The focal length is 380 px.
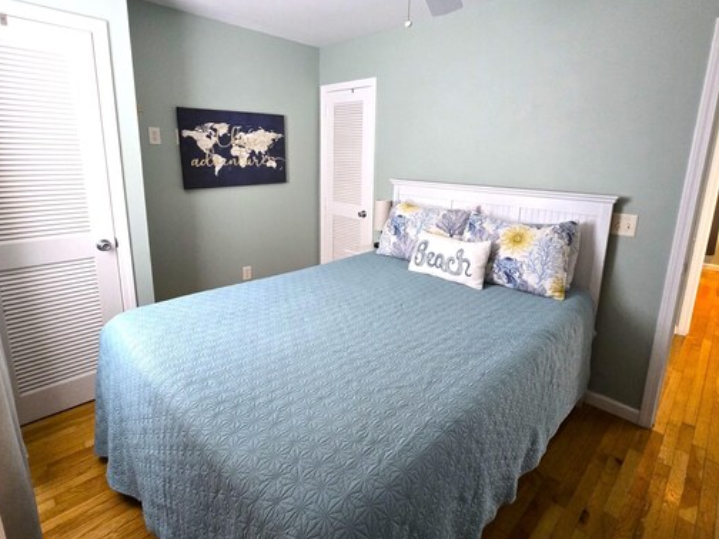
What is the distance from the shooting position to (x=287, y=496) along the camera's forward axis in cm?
87

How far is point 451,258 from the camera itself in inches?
84.4

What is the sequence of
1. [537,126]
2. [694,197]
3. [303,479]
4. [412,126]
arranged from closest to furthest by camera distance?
[303,479] < [694,197] < [537,126] < [412,126]

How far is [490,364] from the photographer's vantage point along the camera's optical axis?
1341mm

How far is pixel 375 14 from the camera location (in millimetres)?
2511

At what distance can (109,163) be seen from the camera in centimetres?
204

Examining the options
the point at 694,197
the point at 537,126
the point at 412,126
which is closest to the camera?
the point at 694,197

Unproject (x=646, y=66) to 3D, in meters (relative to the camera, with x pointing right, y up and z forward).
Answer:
(1.44, 1.02, 1.77)

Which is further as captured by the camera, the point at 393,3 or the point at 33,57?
the point at 393,3

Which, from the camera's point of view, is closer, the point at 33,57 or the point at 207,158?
the point at 33,57

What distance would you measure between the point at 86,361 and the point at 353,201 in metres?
2.23

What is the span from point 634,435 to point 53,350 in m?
3.15

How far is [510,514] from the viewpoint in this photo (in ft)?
5.37

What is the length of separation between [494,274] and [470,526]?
126 cm

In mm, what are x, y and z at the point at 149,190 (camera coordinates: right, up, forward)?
(-1482, 573, 2702)

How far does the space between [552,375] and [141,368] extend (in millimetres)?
1553

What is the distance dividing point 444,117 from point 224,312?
198cm

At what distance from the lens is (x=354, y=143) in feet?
10.8

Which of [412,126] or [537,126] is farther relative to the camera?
[412,126]

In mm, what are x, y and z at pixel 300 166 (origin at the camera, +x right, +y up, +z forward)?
(-552, 993, 3539)

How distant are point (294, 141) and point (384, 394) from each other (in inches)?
110

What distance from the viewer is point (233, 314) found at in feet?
5.62

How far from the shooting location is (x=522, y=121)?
7.36ft
